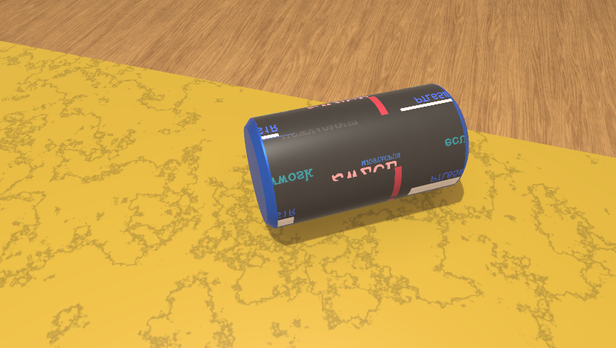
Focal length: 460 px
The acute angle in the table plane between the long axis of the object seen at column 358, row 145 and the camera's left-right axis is 17 degrees.
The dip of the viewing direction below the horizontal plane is 46 degrees.
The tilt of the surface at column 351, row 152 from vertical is 47 degrees.
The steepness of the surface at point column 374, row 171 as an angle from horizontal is 66 degrees.
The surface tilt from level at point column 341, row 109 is 9 degrees.
